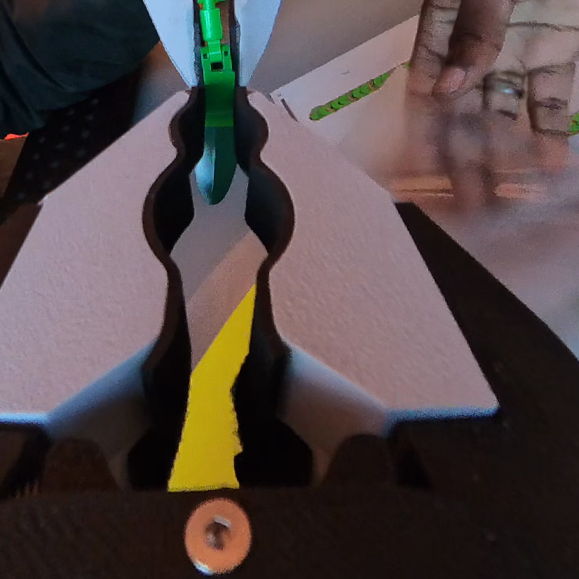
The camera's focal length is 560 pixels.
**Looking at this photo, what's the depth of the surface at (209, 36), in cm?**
It's roughly 13.8 centimeters from the lens.

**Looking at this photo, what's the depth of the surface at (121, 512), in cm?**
It's roughly 5.8 centimeters from the lens.

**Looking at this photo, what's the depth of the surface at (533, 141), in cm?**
It's roughly 26.5 centimeters from the lens.

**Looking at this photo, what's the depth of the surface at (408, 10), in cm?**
It's roughly 37.7 centimeters from the lens.

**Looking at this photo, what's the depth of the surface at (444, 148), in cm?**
It's roughly 29.3 centimeters from the lens.

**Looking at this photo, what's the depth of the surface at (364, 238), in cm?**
It's roughly 9.1 centimeters from the lens.

